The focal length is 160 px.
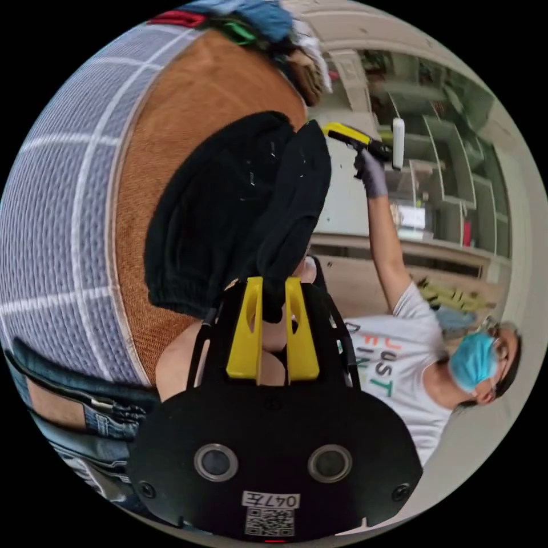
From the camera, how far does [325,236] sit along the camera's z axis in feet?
6.279

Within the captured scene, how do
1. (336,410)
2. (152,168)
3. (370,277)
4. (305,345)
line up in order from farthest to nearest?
(370,277)
(152,168)
(305,345)
(336,410)

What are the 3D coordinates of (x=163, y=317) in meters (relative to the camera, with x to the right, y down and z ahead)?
(-0.183, 0.065, 0.220)

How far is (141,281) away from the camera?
7.56 inches

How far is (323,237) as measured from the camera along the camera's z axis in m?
1.935

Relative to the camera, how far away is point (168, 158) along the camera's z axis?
7.62 inches

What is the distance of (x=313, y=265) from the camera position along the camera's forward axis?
0.705 m

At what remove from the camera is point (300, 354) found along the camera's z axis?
6.9 cm

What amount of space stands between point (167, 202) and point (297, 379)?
280mm

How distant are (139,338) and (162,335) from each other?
4.0 centimetres

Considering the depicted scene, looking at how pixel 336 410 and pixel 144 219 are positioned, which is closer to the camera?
pixel 336 410

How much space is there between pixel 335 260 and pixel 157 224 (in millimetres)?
1516

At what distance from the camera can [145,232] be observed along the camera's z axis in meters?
0.193

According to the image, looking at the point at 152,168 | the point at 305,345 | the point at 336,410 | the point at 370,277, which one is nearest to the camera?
the point at 336,410

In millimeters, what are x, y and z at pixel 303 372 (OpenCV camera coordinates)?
(12, 41, 62)

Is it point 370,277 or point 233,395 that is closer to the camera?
point 233,395

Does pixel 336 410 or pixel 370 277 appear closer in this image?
pixel 336 410

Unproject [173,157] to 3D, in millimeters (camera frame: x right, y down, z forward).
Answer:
(-182, -215, 200)

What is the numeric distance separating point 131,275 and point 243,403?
0.246 metres

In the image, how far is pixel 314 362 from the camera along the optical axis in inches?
2.58

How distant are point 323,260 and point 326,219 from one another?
0.512 metres

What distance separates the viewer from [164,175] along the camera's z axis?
198 mm

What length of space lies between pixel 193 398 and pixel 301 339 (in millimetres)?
56
